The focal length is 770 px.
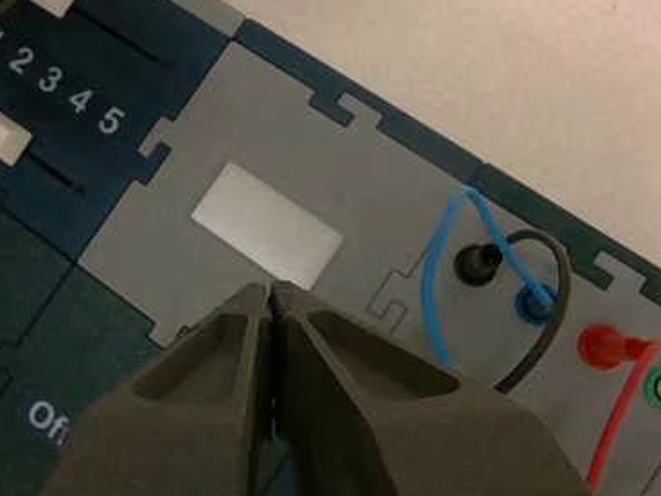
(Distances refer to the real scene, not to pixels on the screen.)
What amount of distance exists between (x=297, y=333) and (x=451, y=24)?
27.2 cm

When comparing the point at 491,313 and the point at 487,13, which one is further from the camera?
the point at 487,13

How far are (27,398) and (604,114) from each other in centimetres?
26.4

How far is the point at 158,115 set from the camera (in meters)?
0.268

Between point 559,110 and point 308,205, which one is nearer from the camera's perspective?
point 308,205

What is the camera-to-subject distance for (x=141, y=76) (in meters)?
0.269

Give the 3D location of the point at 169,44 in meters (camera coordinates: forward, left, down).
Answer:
(0.270, 0.059, -0.075)

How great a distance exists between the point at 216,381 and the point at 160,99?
0.192m

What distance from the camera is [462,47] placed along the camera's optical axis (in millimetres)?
352

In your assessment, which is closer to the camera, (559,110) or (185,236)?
(185,236)

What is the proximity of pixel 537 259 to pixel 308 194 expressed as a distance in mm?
77

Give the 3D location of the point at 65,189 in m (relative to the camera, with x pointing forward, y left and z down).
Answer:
(0.267, 0.096, -0.021)

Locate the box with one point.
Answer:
[255, 133]

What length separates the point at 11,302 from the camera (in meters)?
0.264

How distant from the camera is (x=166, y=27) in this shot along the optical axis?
0.270 m

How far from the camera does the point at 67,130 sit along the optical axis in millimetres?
268

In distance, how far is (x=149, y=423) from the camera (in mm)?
83

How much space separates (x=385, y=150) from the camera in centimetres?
26.4
